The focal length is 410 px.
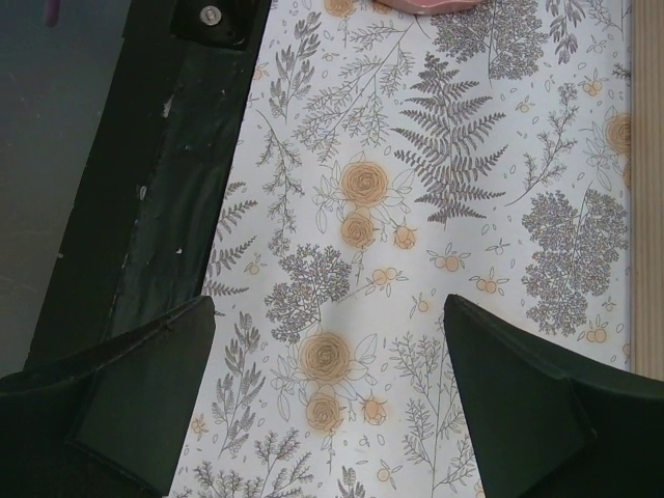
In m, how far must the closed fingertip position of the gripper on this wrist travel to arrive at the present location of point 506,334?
0.065

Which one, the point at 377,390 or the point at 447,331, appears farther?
the point at 377,390

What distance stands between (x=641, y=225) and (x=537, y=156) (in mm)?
99

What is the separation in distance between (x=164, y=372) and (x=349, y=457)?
0.808 feet

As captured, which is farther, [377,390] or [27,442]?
[377,390]

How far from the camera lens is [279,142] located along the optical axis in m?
0.350

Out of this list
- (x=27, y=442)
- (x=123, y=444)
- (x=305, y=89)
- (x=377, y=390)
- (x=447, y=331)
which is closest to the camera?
(x=27, y=442)

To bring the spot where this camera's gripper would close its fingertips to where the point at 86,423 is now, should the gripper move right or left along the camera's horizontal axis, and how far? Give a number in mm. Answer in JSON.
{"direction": "left", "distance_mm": 43}

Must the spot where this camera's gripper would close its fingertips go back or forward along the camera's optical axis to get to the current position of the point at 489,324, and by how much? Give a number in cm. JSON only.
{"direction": "back", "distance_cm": 3.8}

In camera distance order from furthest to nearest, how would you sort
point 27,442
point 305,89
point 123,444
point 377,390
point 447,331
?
point 305,89
point 377,390
point 447,331
point 123,444
point 27,442

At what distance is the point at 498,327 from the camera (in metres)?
0.109

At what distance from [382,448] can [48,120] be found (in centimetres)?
39.2

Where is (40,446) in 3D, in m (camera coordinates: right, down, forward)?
(-0.045, 0.029, 0.062)

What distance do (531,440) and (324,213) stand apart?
0.887 feet

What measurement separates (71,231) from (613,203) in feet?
1.504

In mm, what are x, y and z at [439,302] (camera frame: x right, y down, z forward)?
(87, 39, 330)

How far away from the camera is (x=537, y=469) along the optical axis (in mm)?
82

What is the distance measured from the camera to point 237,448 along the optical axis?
310 millimetres

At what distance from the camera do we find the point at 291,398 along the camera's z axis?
316 mm

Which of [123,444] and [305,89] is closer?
[123,444]

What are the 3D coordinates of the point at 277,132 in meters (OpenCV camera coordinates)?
(-0.047, -0.105, 0.351)

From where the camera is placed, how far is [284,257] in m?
0.334

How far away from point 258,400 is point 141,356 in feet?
0.792

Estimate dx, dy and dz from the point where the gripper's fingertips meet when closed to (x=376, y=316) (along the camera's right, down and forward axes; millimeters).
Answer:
(36, 32, 178)

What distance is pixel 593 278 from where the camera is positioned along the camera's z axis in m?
0.334

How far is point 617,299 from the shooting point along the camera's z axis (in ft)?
1.088

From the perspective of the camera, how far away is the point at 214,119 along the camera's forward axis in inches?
13.98
